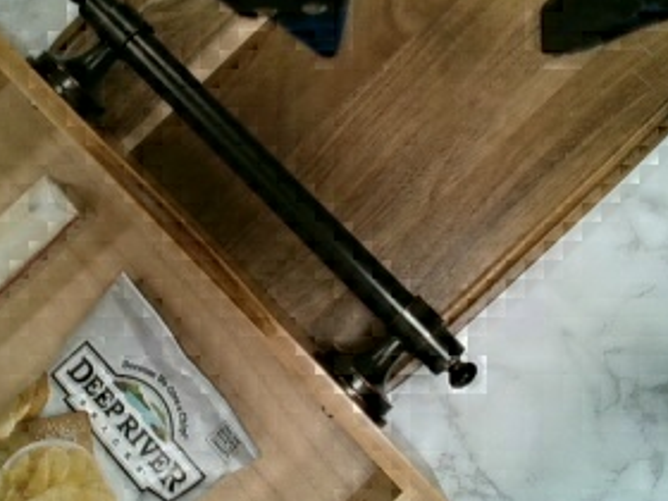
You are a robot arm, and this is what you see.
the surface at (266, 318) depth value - 35.6 centimetres
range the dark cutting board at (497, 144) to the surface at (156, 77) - 20.8 centimetres
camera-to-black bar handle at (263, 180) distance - 38.6 centimetres
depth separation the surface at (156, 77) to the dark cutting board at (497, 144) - 6.5 centimetres
